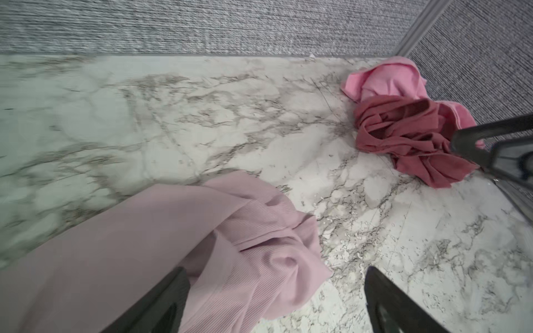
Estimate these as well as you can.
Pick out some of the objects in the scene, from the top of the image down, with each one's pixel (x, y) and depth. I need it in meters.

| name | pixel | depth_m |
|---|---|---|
| light pink cloth | [399, 76] | 0.372 |
| bright pink cloth | [395, 115] | 0.366 |

